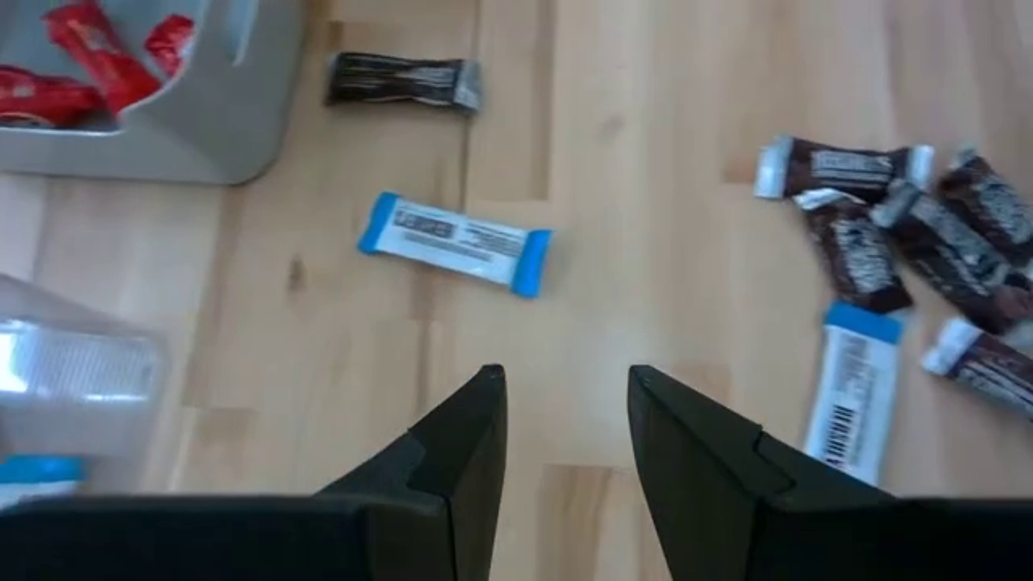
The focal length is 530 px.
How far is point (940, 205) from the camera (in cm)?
23.9
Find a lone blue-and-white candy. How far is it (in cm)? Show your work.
Location: (455, 242)
Opposite edges: (367, 224), (543, 265)
Span in pixels = √((543 - 367)² + (265 - 224)²) = 181 px
Real span ≈ 9.1 cm
Distance = focal length × real span / span in pixels = 530 × 9.1 / 181 = 26.6 cm
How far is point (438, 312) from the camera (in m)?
0.257
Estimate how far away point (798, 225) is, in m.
0.257
